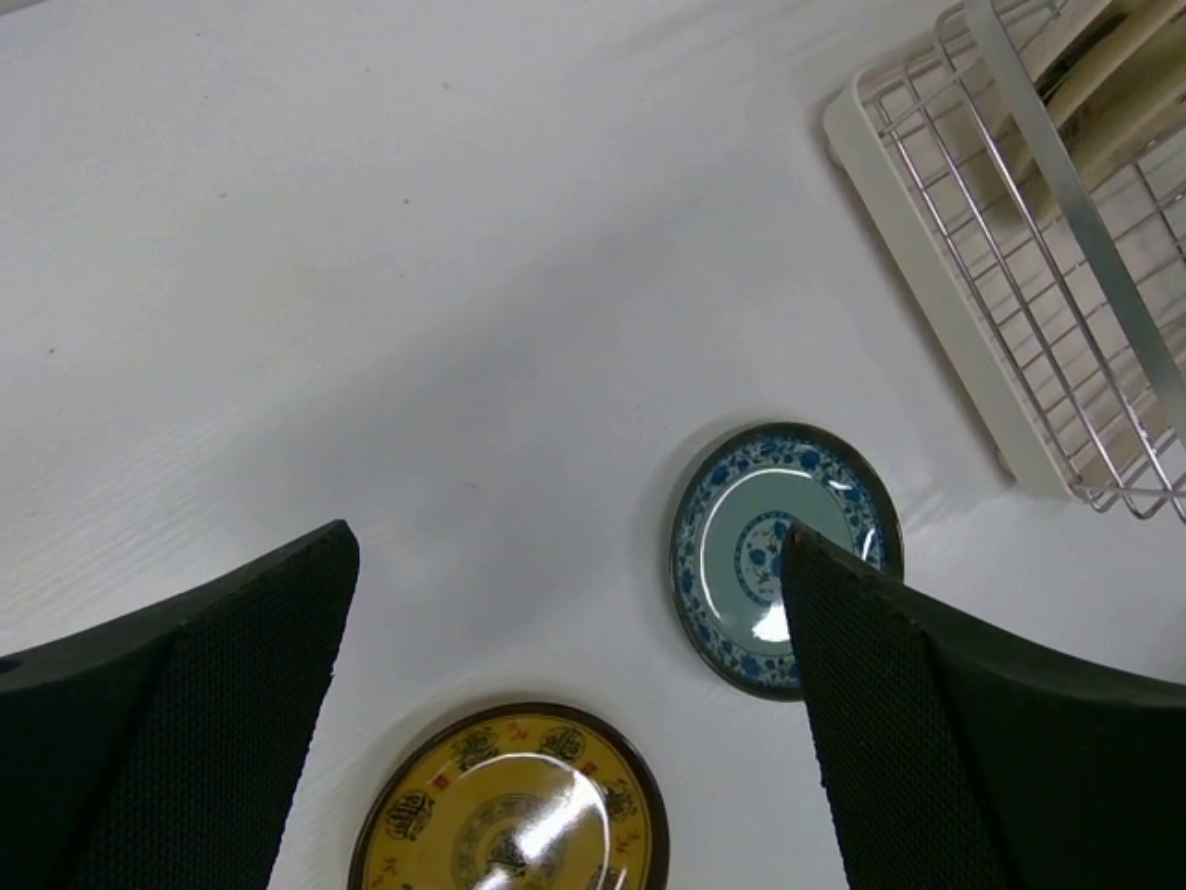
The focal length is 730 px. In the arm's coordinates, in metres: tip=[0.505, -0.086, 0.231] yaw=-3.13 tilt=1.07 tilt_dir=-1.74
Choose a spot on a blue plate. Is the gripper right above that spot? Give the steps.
Blue plate: pixel (775, 477)
Going straight down, the gripper lands at: (438, 550)
Gap right in the picture ≈ 0.186 m
Gap up in the picture ≈ 0.044 m
Picture right, in the arm's axes = (cos(yaw), sin(yaw)) = (cos(-3.13), sin(-3.13)) = (-1.000, -0.012)
Picture up, in the arm's axes = (-sin(yaw), cos(yaw)) = (0.012, -1.000)
Move = gap right × picture right + gap up × picture up = 0.186 × (-1.000, -0.012) + 0.044 × (0.012, -1.000) = (-0.185, -0.046) m
Goal = tip + move = (0.505, -0.086) + (-0.185, -0.046) = (0.320, -0.132) m
Distance to move = √((-0.185)² + (-0.046)²) = 0.191 m
Lined up (within 0.02 m)? 0.191 ≥ 0.02, so no
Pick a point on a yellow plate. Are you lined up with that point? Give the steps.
Yellow plate: pixel (529, 796)
Going straight down, the gripper lands at: (438, 550)
Gap right in the picture ≈ 0.048 m
Gap up in the picture ≈ -0.117 m
Picture right, in the arm's axes = (cos(yaw), sin(yaw)) = (cos(-3.13), sin(-3.13)) = (-1.000, -0.012)
Picture up, in the arm's axes = (-sin(yaw), cos(yaw)) = (0.012, -1.000)
Move = gap right × picture right + gap up × picture up = 0.048 × (-1.000, -0.012) + (-0.117) × (0.012, -1.000) = (-0.049, 0.116) m
Goal = tip + move = (0.505, -0.086) + (-0.049, 0.116) = (0.456, 0.030) m
Distance to move = √((-0.049)² + 0.116²) = 0.126 m
Lined up (within 0.02 m)? 0.126 ≥ 0.02, so no
